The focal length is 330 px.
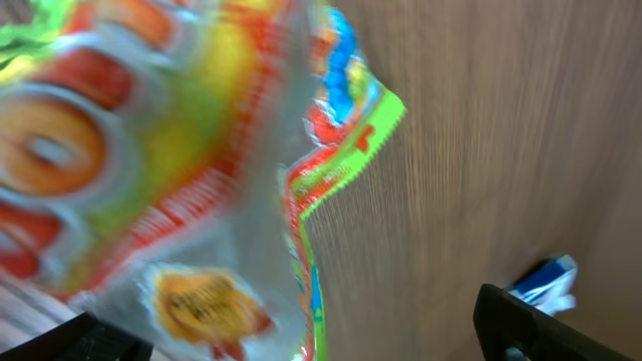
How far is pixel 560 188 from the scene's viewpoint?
0.366 m

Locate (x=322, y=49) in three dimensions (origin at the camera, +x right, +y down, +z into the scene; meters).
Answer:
(0.002, -0.056, 0.139)

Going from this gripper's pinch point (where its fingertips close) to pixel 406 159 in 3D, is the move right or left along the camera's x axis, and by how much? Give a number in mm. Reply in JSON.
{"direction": "right", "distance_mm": 55}

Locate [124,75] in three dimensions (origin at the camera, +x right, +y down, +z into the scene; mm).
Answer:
(-64, -34, 106)

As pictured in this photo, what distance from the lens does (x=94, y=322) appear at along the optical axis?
68 mm

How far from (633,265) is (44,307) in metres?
0.744

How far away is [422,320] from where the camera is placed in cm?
32.0

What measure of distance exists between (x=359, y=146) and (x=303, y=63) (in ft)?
0.178

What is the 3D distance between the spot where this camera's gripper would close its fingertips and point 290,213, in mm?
74

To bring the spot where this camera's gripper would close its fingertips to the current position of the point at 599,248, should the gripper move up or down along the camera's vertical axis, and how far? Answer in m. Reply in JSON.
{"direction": "down", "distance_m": 0.085}

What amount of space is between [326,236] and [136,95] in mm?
124

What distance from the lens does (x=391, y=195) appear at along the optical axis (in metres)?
0.210

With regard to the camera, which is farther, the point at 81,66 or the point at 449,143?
the point at 449,143

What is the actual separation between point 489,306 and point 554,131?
28.0 centimetres

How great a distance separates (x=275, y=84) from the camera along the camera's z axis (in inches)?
5.31

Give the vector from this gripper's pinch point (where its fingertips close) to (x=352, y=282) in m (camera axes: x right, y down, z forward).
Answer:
(0.024, 0.037, 0.133)

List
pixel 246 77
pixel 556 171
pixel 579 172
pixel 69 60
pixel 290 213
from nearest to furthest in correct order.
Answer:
pixel 69 60, pixel 246 77, pixel 290 213, pixel 556 171, pixel 579 172

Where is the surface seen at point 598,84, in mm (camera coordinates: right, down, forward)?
(263, -89, 303)

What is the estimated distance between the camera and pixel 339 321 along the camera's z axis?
24.1 centimetres

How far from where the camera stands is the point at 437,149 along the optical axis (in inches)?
8.47

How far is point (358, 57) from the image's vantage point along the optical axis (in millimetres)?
151

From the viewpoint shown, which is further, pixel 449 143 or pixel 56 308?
pixel 449 143

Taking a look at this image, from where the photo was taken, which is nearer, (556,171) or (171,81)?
(171,81)

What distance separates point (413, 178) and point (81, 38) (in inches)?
7.22

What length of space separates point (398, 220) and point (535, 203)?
0.700 ft

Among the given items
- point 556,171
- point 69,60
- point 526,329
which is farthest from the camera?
point 556,171

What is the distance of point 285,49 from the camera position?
131 millimetres
